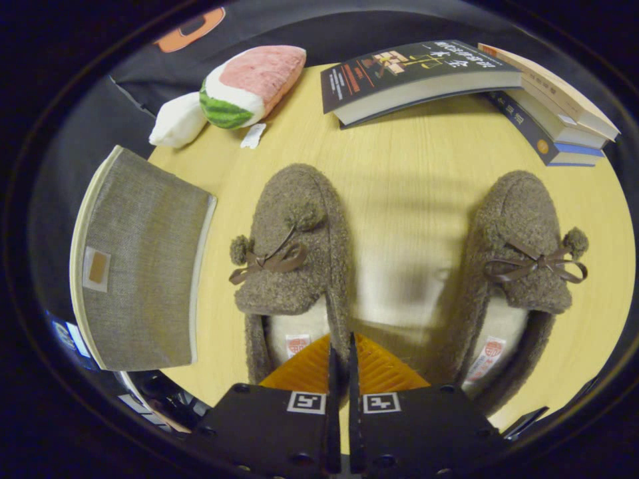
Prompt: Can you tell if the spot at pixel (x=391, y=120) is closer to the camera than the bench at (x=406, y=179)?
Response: no

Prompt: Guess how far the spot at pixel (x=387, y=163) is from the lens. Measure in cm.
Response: 20.6 cm

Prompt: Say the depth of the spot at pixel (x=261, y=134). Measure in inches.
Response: 11.3 in

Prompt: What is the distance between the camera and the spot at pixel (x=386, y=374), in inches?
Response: 3.3 in

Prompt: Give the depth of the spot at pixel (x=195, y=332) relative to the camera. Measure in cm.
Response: 23.0 cm

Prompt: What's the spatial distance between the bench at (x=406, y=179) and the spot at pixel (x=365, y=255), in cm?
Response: 9.6 cm

